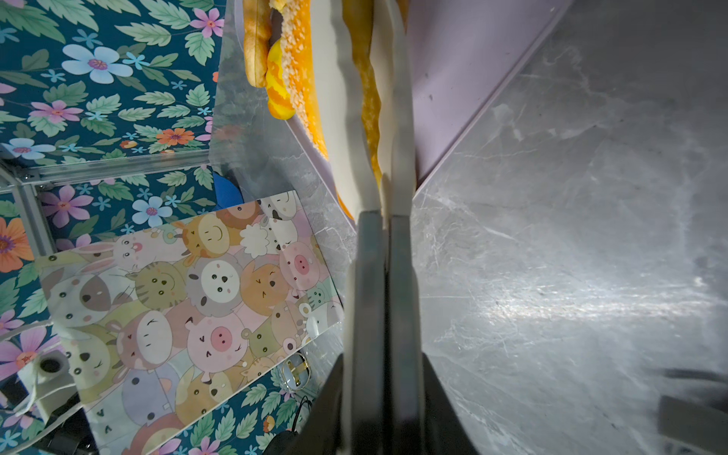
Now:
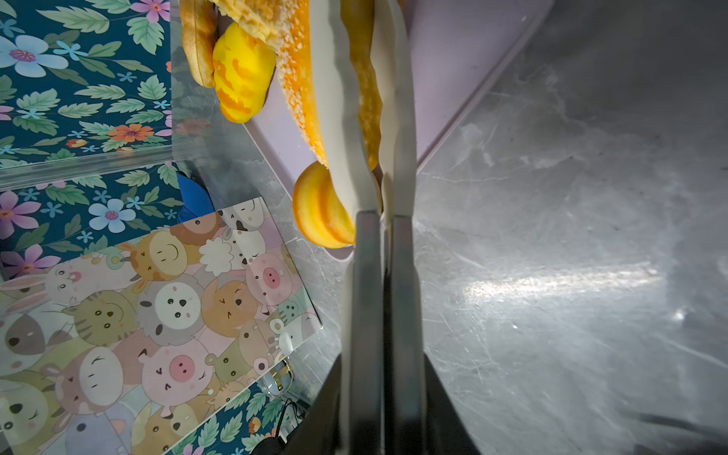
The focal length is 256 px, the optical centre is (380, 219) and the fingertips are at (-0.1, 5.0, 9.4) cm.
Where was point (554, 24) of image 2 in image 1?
[579, 12]
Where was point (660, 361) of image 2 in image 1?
[682, 312]
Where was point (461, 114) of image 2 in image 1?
[493, 96]
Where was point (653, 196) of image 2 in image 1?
[670, 155]
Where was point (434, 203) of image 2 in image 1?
[465, 180]
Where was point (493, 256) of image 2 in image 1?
[521, 225]
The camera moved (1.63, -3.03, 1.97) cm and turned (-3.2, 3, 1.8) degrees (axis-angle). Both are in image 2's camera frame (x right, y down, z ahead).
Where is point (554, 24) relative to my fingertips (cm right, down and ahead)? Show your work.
Same point in image 1: (579, 12)
Lens distortion: small, but non-square pixels can throw off triangulation
Estimated depth ≈ 10.7 cm
Right of the camera ≈ 7.2 cm
Down from the camera ≈ -7.7 cm
Offset = (right, down, depth) − fingertips = (7.2, -7.7, 10.7) − (-0.1, 5.0, 9.4) = (7.3, -12.7, 1.3) cm
Between the fingers? no
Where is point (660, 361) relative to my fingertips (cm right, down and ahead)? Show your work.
Same point in image 1: (682, 312)
Lens distortion: small
With the camera's turn undone = (682, 312) rotated by (3.2, -3, -1.8) degrees = (650, 283)
Parallax in y = 283 − 361 = -78 px
Pixels from centre = 283 − 219 = 64 px
Depth = (focal length × move down − pixels from centre × move ahead) ÷ parallax = (256 × (-3.03) − 64 × 1.97) ÷ (-78) = (-775.68 − 126.08) ÷ (-78) = -901.76 ÷ (-78) = 11.6 cm
Right of the camera ≈ 12.7 cm
Down from the camera ≈ 6.1 cm
Offset = (right, down, depth) − fingertips = (12.7, 6.1, 11.6) − (-0.1, 5.0, 9.4) = (12.8, 1.1, 2.2) cm
Between the fingers? no
